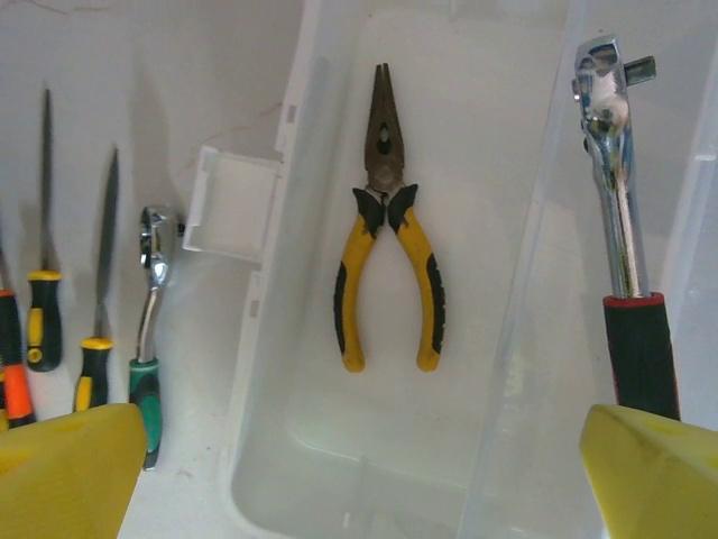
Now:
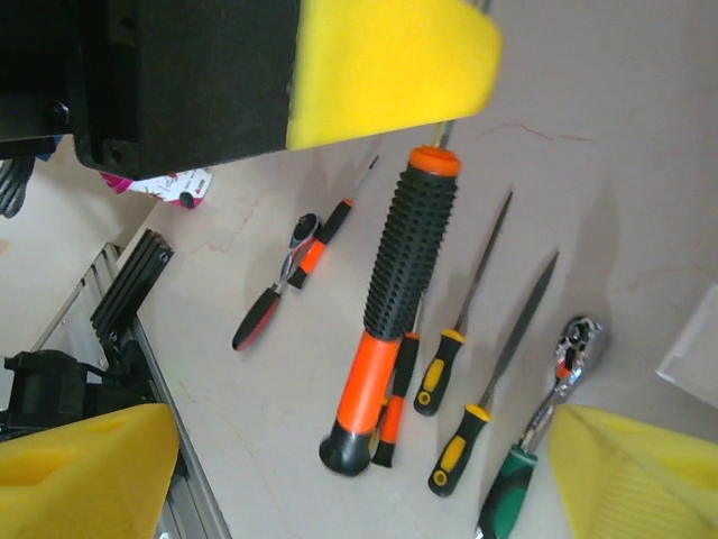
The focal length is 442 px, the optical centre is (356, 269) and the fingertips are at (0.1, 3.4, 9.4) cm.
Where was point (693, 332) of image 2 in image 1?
[201, 199]
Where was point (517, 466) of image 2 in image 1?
[138, 379]
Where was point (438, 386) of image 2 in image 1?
[45, 336]
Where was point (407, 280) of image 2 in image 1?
out of view
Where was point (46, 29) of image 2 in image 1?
out of view
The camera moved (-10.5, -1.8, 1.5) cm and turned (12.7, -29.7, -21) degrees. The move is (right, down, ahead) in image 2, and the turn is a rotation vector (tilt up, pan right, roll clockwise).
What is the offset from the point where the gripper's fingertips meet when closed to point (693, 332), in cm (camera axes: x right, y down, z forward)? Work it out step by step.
In image 1: (201, 199)
Lens distortion: small
Without the rotation = (201, 199) rotated by (-12.7, 29.7, 21) degrees = (449, 291)
Shift in x = 449 - 693 = -244 px
Pixels from centre = 449 - 356 = 93 px
Depth = (focal length × move right - pixels from centre × move ahead) / shift = (442 × (-10.5) - 93 × 1.5) / (-244) = (-4641 - 139.5) / (-244) = -4780.5 / (-244) = 19.6 cm
Right of the camera ≈ 15.1 cm
Down from the camera ≈ 2.8 cm
Offset = (right, down, depth) - fingertips = (15.1, 2.8, 19.6) - (0.1, 3.4, 9.4) = (15.0, -0.6, 10.2) cm
If I closed now, would that point be between the fingertips? no
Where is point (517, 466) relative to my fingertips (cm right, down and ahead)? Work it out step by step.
In image 1: (138, 379)
Lens distortion: small
Without the rotation = (138, 379) rotated by (-12.7, 29.7, 21) degrees = (333, 427)
Shift in x = 333 - 517 = -184 px
Pixels from centre = 333 - 356 = -23 px
Depth = (focal length × move right - pixels from centre × move ahead) / shift = (442 × (-10.5) - (-23) × 1.5) / (-184) = (-4641 - (-34.5)) / (-184) = -4606.5 / (-184) = 25.0 cm
Right of the camera = (x - centre x) × depth / focal length = (517 - 356) × 25.0 / 442 = 9.1 cm
Down from the camera = (y - centre y) × depth / focal length = (466 - 269) × 25.0 / 442 = 11.1 cm
Offset = (right, down, depth) - fingertips = (9.1, 11.1, 25.0) - (0.1, 3.4, 9.4) = (9.0, 7.7, 15.6) cm
If I closed now, would that point be between the fingertips? no
